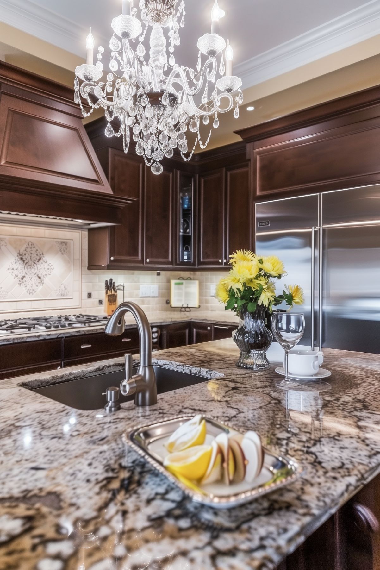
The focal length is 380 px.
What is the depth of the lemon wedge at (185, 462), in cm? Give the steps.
Opposite edges: (163, 464), (212, 449)
Actual size: about 7.8 cm
Size in the image = sqrt((212 - 163)^2 + (464 - 449)^2) = 51 px
Distance = focal length * actual size / size in the image = 380 * 7.8 / 51 = 58.1 cm
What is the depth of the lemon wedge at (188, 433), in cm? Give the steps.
Opposite edges: (166, 449), (205, 423)
Actual size: about 8.4 cm
Size in the image = sqrt((205 - 166)^2 + (449 - 423)^2) = 47 px
Distance = focal length * actual size / size in the image = 380 * 8.4 / 47 = 67.9 cm
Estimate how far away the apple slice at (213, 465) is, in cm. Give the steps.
Opposite edges: (214, 439), (202, 484)
Actual size: about 7.1 cm
Size in the image = sqrt((214 - 202)^2 + (484 - 439)^2) = 47 px
Distance = focal length * actual size / size in the image = 380 * 7.1 / 47 = 57.4 cm
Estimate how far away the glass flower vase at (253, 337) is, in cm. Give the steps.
Opposite edges: (257, 304), (255, 370)
Actual size: about 25.5 cm
Size in the image = sqrt((257 - 255)^2 + (370 - 304)^2) = 66 px
Distance = focal length * actual size / size in the image = 380 * 25.5 / 66 = 146.8 cm
